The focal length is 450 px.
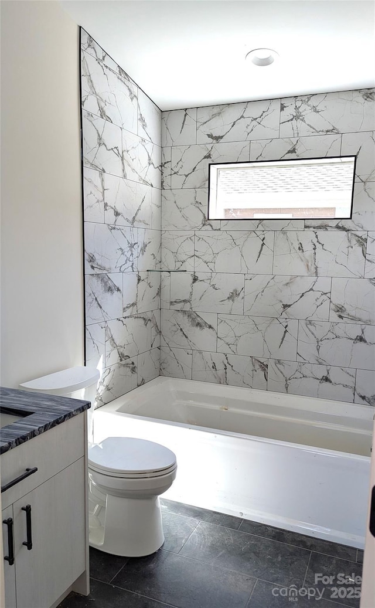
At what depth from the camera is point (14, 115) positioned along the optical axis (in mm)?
2166

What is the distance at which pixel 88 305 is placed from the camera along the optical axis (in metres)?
2.85

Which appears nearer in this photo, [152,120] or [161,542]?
[161,542]

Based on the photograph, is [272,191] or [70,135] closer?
[70,135]

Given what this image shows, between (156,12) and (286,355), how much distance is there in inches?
94.8

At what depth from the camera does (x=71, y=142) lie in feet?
8.57

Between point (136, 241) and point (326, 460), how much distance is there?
199cm

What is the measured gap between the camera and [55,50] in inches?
95.6

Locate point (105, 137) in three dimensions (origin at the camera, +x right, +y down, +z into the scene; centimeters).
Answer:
(-54, -109, 293)

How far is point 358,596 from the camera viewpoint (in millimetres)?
1955

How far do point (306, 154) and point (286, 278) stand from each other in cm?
92

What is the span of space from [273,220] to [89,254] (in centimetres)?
143

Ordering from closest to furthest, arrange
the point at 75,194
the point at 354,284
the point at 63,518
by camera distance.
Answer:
the point at 63,518
the point at 75,194
the point at 354,284

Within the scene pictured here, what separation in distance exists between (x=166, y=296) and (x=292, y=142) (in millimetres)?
1564

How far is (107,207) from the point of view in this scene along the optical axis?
9.80 ft

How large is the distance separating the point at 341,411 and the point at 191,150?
2.32 metres

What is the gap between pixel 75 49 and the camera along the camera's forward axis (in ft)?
8.48

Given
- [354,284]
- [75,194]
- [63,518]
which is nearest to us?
[63,518]

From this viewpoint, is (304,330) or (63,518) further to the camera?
(304,330)

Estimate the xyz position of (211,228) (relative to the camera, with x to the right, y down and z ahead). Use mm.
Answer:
(191, -602, 3600)

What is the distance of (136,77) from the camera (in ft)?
10.3

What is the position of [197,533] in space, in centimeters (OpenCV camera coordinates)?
(5, 122, 238)

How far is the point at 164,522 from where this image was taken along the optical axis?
2473 millimetres
